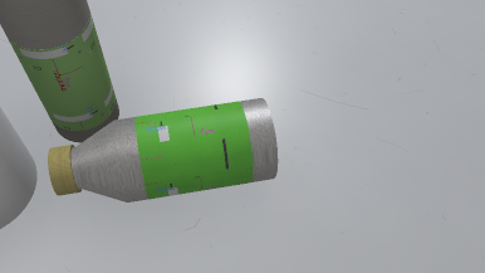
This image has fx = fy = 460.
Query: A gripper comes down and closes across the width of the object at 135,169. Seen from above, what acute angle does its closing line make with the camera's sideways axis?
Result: 73°
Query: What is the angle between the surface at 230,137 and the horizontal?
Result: 23°
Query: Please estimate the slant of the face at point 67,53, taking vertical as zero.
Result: 0°
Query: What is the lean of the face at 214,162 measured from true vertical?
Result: 37°
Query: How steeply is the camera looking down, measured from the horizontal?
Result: 57°
